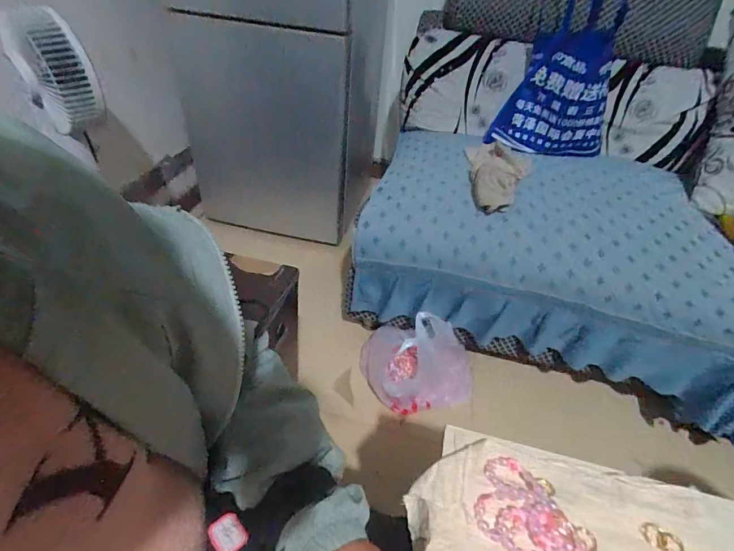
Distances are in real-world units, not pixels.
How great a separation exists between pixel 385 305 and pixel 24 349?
925 mm

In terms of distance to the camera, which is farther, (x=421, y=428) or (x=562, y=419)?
(x=562, y=419)

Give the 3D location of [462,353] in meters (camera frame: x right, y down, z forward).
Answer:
(0.269, 0.218, 1.133)

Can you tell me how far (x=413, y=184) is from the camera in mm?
1028

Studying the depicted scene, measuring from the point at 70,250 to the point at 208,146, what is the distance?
1.949m

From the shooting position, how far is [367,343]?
46.26 inches

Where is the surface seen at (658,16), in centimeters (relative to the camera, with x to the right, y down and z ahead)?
(78.3, -69.7, 108.4)

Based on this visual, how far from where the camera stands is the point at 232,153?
197.7 cm

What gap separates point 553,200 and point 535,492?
742 millimetres

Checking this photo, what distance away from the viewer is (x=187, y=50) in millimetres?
1430

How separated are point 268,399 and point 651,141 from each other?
1.349 metres

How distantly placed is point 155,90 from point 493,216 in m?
1.442

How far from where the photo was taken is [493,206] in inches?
35.73

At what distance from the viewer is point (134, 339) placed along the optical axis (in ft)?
0.656

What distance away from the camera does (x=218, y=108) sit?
1715 mm

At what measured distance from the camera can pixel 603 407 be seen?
3.807 feet

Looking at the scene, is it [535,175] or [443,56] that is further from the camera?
[443,56]

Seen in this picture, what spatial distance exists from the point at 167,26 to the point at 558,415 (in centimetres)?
171.3

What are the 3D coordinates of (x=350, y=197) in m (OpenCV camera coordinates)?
(-0.089, -0.417, 2.162)

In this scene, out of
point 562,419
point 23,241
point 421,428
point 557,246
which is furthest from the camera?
point 562,419

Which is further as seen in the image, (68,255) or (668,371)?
(668,371)

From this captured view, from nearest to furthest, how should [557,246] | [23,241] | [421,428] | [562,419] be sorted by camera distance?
[23,241] < [557,246] < [421,428] < [562,419]

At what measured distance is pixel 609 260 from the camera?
87.7 centimetres
